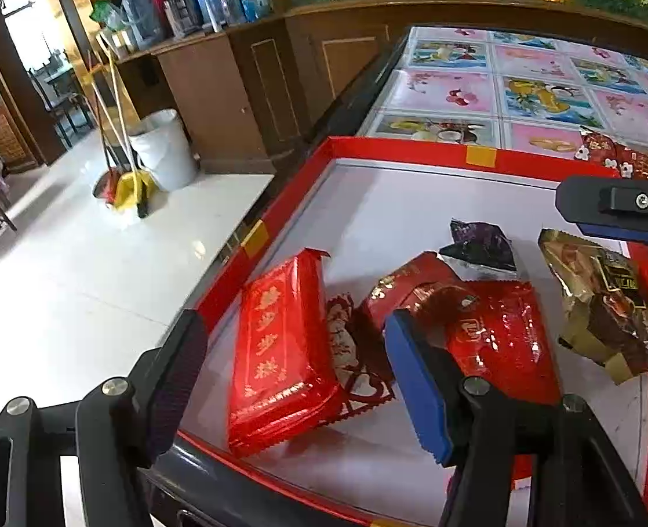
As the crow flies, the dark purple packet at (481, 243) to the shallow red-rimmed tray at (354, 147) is 156mm.
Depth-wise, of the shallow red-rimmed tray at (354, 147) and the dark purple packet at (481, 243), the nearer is the dark purple packet.
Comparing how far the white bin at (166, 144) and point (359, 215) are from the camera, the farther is the white bin at (166, 144).
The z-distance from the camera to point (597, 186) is 108mm.
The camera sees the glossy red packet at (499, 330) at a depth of 156mm.
